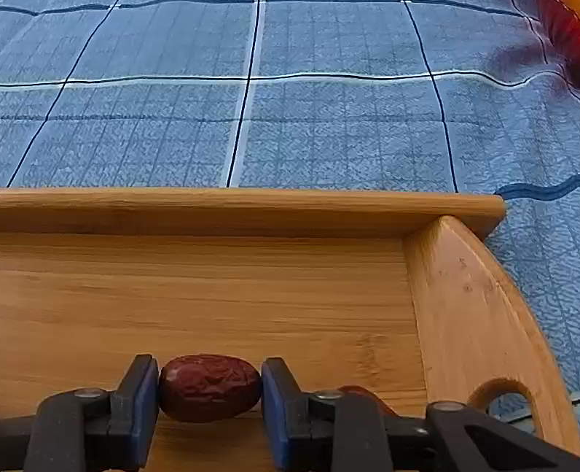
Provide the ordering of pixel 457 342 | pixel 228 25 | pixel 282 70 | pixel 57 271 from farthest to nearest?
pixel 228 25
pixel 282 70
pixel 57 271
pixel 457 342

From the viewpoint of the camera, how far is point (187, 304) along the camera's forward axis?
0.195 m

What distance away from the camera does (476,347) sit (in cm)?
17.2

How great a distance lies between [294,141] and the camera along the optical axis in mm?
272

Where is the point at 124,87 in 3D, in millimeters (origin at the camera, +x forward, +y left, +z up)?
(296, 94, 86)

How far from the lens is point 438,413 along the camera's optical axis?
0.090 meters

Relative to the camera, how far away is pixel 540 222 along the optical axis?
23.4 centimetres

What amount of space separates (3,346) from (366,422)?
0.149 m

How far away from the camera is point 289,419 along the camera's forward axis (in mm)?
103

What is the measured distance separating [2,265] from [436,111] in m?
0.233

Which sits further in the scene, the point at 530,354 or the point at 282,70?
the point at 282,70

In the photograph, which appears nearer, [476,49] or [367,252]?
[367,252]

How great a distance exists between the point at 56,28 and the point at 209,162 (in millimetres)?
187

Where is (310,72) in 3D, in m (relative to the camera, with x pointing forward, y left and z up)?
(0.312, -0.014, 0.096)

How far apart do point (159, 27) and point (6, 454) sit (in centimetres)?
32.0

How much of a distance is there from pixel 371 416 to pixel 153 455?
0.094 metres

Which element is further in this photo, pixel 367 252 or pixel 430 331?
pixel 367 252

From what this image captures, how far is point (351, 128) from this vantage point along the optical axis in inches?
11.03

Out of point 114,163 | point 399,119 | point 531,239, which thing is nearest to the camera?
point 531,239

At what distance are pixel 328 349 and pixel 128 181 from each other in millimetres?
127

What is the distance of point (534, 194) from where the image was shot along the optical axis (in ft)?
0.800

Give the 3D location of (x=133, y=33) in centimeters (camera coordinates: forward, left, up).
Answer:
(33.5, 10.1, 13.6)

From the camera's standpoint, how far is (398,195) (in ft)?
0.703
